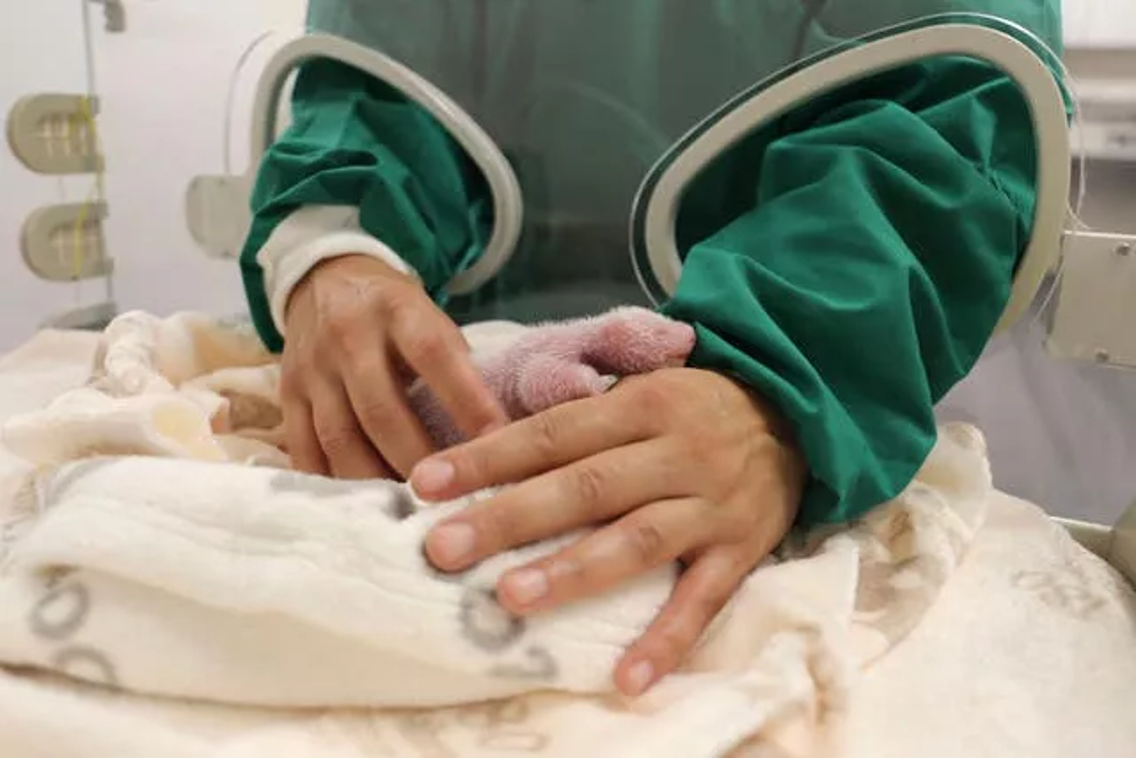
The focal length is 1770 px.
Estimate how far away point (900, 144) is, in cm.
88.4
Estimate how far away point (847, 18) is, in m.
0.956
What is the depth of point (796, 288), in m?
0.820
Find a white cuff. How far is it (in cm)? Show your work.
Pixel: (315, 249)
Edge pixels: (263, 270), (364, 231)
Apparent span = sqrt((364 - 263)^2 + (270 - 231)^2) = 108 px
Real span: about 6.0 cm
Depth = focal length * real span / apparent span = 1770 * 6.0 / 108 = 98.3 cm
